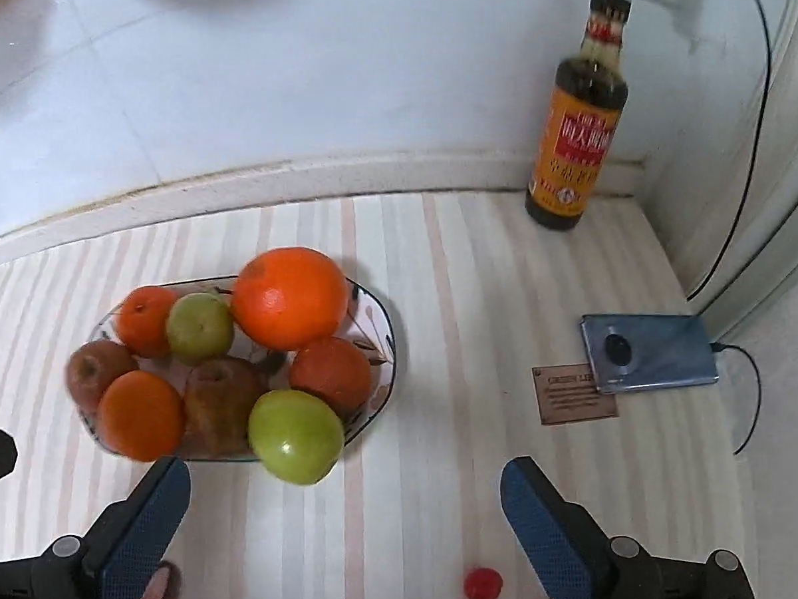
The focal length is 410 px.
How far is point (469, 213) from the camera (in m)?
0.389
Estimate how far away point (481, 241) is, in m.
0.372
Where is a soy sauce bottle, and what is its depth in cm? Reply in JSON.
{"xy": [588, 102], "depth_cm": 23.9}
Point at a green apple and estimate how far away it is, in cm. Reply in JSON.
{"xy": [296, 436], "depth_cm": 23.0}
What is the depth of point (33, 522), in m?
0.285
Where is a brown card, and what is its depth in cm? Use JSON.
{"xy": [566, 391], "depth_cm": 29.9}
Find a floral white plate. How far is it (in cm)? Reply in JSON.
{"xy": [366, 325], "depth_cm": 32.2}
